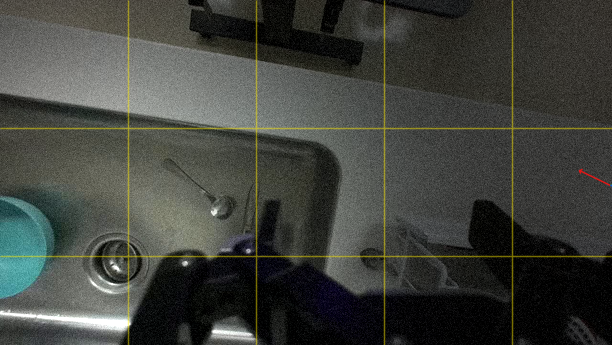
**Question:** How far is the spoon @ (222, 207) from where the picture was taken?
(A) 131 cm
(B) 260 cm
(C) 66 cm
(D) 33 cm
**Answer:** (C) 66 cm

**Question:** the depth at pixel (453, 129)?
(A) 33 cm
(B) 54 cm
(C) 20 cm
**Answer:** (B) 54 cm

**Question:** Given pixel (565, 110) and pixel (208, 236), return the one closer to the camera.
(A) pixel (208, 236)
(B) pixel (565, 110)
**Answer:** (A) pixel (208, 236)

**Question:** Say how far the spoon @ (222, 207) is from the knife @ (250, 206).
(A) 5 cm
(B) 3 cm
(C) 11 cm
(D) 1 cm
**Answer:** (A) 5 cm

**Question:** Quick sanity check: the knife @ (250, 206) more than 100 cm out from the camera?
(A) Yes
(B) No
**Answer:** (B) No

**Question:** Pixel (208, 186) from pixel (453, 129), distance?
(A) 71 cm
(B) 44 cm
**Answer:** (B) 44 cm

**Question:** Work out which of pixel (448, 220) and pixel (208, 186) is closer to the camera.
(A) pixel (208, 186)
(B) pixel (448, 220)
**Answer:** (B) pixel (448, 220)

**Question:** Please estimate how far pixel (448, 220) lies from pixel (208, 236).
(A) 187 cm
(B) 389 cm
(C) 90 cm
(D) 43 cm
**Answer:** (D) 43 cm

